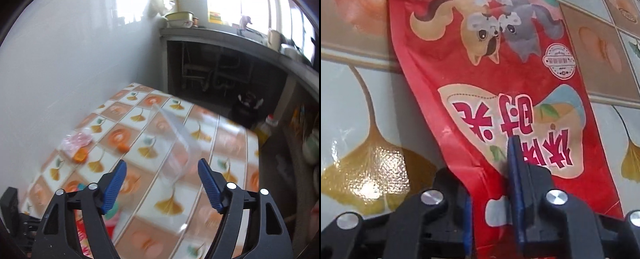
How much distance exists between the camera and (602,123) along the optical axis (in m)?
0.194

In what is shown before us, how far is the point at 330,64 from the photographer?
0.111 m

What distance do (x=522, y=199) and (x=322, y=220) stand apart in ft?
0.256

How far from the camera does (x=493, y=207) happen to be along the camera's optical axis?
0.322 feet

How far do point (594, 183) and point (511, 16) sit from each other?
12.0 cm

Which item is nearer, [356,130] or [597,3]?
[356,130]

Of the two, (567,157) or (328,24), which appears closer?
(328,24)

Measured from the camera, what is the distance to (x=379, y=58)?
0.411ft

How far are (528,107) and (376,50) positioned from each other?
88 millimetres

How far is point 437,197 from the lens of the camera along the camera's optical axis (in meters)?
0.084

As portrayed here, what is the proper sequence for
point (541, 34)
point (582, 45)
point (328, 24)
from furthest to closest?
point (582, 45) > point (541, 34) > point (328, 24)

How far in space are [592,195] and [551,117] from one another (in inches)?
2.19

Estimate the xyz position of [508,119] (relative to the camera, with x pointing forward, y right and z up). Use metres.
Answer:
(0.141, 0.015, 0.005)

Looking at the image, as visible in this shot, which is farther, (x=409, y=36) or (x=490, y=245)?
(x=409, y=36)

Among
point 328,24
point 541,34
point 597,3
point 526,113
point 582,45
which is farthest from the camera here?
point 597,3

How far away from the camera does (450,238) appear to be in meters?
0.073

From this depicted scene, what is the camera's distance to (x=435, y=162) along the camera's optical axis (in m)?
0.125

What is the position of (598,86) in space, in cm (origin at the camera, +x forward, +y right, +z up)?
(20.8, 9.8, 3.3)

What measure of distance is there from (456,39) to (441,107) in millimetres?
44

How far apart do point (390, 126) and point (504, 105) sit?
6.0cm

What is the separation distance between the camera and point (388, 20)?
0.437 feet

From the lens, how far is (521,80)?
15.6cm

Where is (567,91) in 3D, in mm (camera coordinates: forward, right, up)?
(175, 59, 24)
